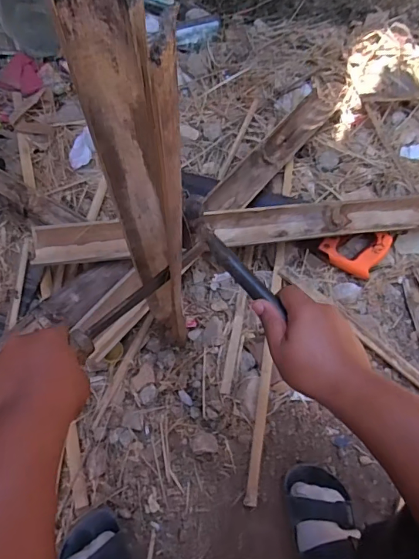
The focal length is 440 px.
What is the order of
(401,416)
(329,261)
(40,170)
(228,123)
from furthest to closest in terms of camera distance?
1. (228,123)
2. (40,170)
3. (329,261)
4. (401,416)

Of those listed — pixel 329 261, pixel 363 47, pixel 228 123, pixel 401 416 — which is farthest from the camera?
pixel 363 47

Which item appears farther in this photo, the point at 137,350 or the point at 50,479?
the point at 137,350

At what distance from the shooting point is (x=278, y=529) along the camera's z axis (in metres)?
0.690

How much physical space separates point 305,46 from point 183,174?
21.17 inches

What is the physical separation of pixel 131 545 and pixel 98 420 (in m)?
0.193

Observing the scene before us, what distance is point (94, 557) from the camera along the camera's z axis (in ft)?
2.041

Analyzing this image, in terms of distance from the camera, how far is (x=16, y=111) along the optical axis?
3.298 ft

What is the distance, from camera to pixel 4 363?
364 mm

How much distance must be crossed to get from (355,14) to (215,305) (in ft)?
3.202

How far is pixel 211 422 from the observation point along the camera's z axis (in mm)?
739

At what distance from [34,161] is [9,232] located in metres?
0.178

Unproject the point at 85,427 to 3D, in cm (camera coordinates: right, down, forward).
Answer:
(-20.3, 24.3, 71.8)

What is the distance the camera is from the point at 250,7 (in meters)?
1.232

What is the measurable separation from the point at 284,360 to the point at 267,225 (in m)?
0.458

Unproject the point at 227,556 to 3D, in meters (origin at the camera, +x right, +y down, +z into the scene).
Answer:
(0.028, 0.426, 0.670)

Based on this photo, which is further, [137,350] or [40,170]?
[40,170]

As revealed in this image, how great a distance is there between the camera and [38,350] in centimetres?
38.2

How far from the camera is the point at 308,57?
44.54 inches

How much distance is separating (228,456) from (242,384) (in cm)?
11.8

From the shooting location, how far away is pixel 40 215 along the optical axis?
86.4 centimetres

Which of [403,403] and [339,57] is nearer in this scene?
[403,403]

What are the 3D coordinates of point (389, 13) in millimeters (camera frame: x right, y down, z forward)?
(504, -744, 1221)
